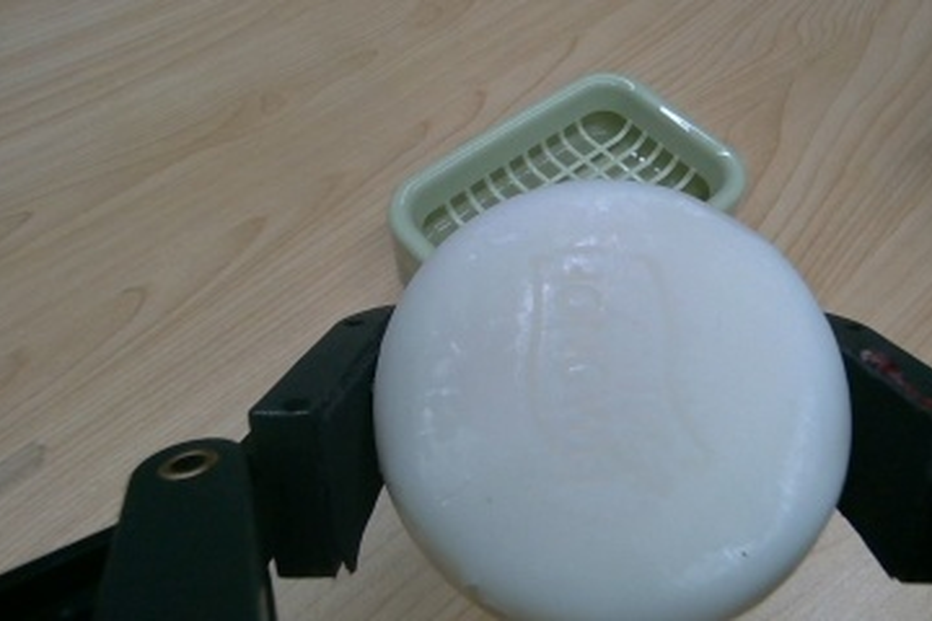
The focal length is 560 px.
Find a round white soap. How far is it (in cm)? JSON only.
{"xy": [612, 415], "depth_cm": 6.9}
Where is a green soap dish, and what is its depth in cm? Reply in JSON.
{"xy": [604, 133], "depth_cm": 23.8}
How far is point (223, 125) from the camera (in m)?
0.252
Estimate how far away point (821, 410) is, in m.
0.070
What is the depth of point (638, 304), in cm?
7.3
